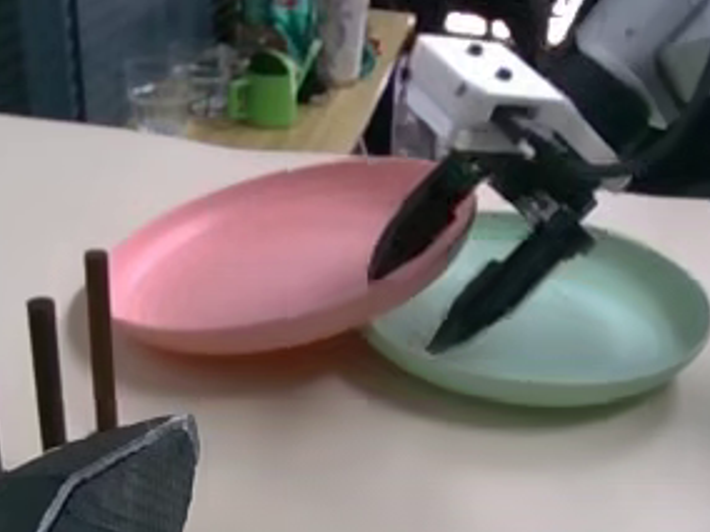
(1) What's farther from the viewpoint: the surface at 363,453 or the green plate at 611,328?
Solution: The green plate at 611,328
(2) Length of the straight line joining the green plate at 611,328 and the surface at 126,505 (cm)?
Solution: 44.7 cm
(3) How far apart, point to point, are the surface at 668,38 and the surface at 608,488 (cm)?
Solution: 19.2 cm
